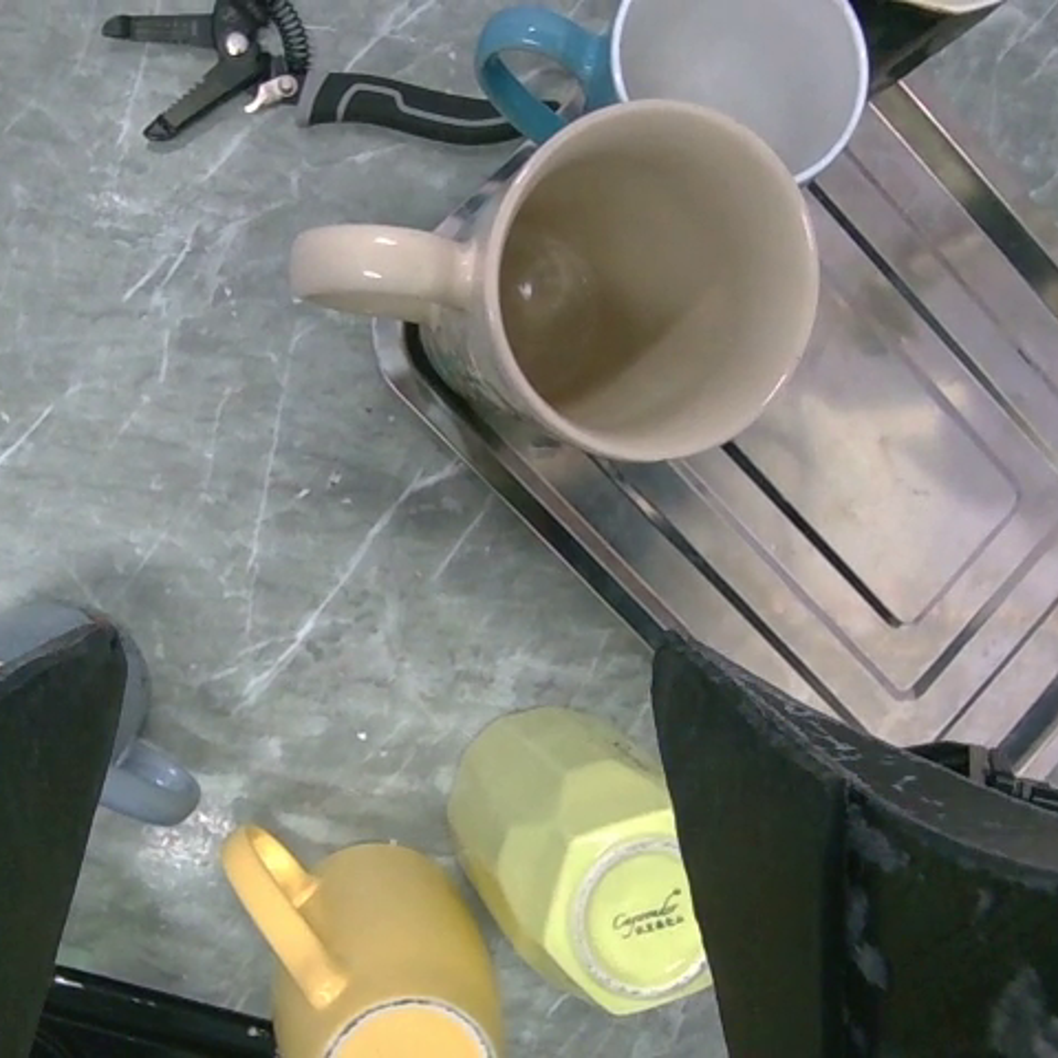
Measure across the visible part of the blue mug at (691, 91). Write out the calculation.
Actual size ≈ 12.6 cm
Opposite edges: (483, 91), (865, 91)
Apparent size = 865 − 483 = 382 px
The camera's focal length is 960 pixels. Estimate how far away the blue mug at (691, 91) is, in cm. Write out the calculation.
Distance = focal length × actual size / apparent size = 960 × 12.6 / 382 = 31.7 cm
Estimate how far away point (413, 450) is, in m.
0.381
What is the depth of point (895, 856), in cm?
7.3
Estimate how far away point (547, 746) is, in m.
0.338
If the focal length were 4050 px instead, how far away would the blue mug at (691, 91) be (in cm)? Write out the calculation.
Distance = focal length × actual size / apparent size = 4050 × 12.6 / 382 = 133.6 cm
